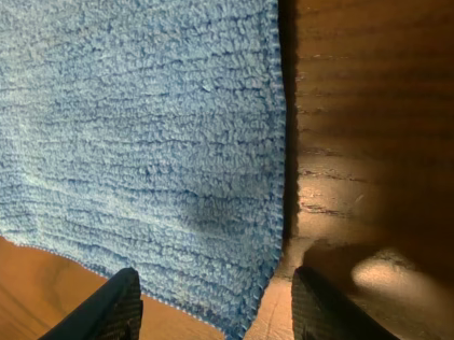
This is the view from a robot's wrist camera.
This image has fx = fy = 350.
How far forward of the tool tip is the cloth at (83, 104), along the tool axis? Reply in plain English. 0.048 meters forward.
As viewed from the wrist camera, by how much is the cloth above or below the gripper's line? Reply in plain English. About 0.040 meters up.
Relative to the hand, does the cloth fall on the left or right? Reply in plain English. Left for the cloth.
